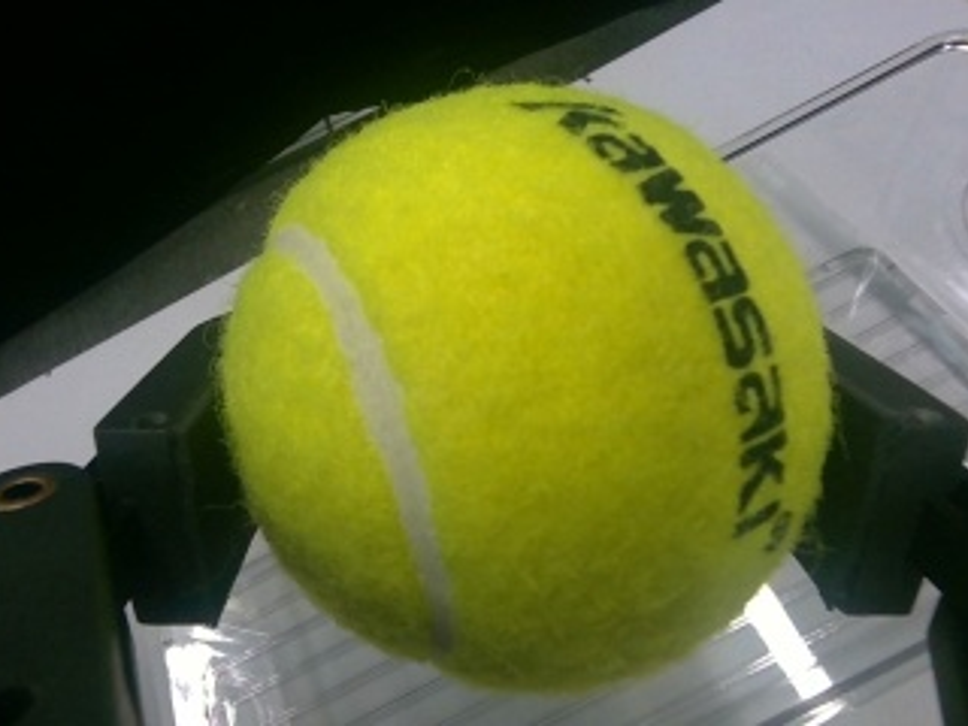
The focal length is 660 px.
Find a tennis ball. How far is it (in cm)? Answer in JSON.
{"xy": [521, 364], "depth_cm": 4.3}
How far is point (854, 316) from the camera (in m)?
0.194
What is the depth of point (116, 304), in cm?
122.3
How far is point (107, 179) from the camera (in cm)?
106.2
